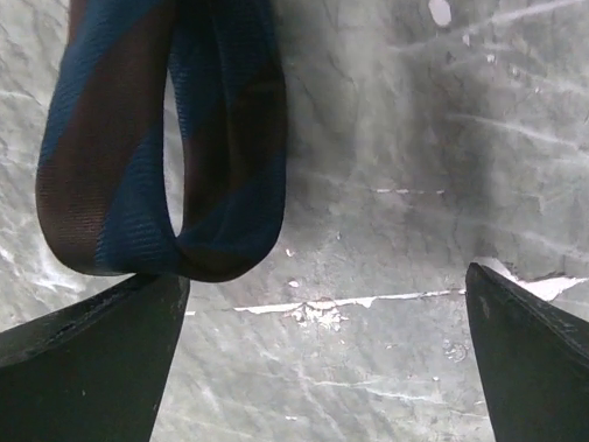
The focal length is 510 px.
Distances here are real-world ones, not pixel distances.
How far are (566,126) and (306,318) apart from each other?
10.3 cm

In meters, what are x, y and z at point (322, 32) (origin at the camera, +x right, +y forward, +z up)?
(0.008, 0.140, 0.053)

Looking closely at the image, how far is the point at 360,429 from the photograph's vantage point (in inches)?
7.44

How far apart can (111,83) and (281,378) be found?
0.122 metres

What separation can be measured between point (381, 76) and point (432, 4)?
0.023 metres

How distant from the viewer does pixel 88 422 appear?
98 mm

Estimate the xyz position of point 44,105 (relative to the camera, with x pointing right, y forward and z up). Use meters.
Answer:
(-0.082, 0.175, 0.038)

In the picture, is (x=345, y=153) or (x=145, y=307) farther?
(x=345, y=153)

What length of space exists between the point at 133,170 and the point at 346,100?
6.3 centimetres

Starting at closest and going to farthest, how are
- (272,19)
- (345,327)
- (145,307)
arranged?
(145,307)
(272,19)
(345,327)

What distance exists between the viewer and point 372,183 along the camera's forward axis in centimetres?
15.2

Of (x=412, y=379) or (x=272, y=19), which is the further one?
(x=412, y=379)

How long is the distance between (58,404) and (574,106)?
136 millimetres

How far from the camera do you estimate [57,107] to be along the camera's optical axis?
0.117m

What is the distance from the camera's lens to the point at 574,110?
0.128 m

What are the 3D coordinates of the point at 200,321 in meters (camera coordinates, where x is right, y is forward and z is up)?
(-0.034, 0.191, -0.037)

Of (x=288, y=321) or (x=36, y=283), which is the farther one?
(x=36, y=283)

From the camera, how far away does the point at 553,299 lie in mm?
149

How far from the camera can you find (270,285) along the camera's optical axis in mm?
176

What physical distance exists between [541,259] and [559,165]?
0.097ft

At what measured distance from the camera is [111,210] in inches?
4.52

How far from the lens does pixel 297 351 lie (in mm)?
184

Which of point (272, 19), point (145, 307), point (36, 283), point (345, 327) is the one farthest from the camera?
point (36, 283)
